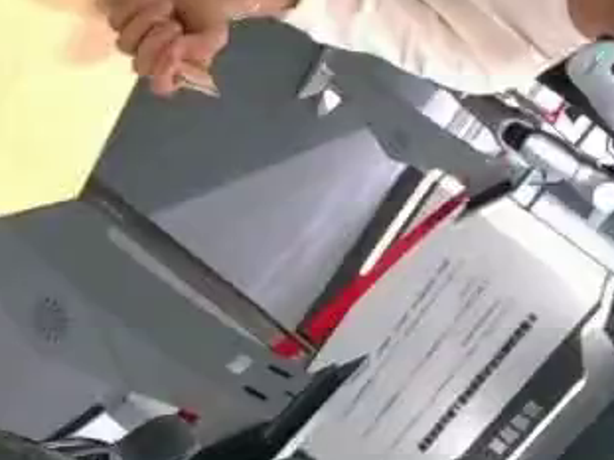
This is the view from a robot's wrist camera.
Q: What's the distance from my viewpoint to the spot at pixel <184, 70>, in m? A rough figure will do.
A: 0.67 metres
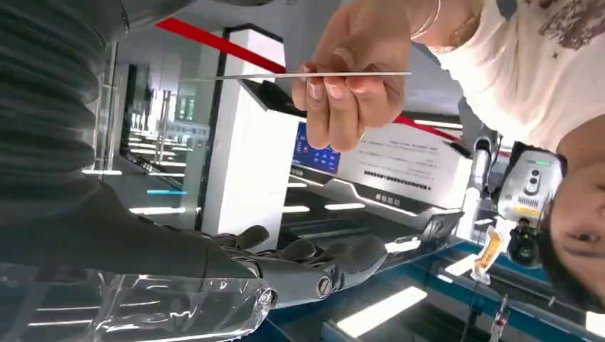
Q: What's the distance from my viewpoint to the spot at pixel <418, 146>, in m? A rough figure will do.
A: 6.47 metres
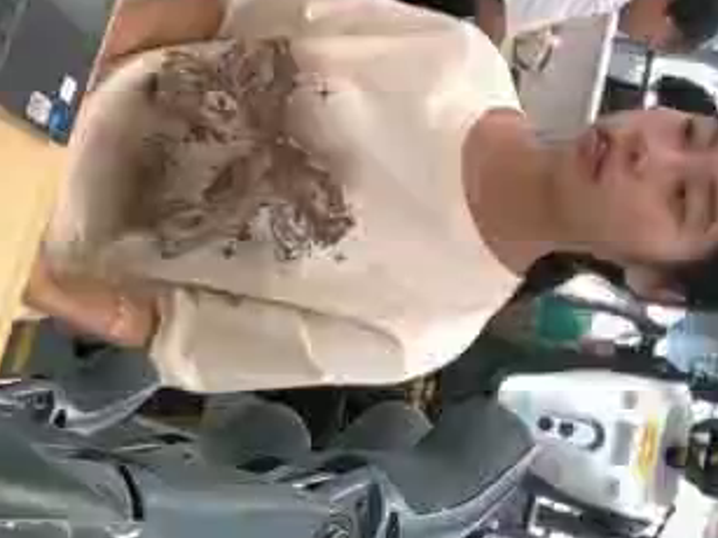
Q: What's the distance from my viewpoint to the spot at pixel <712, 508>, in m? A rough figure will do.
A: 2.13 metres
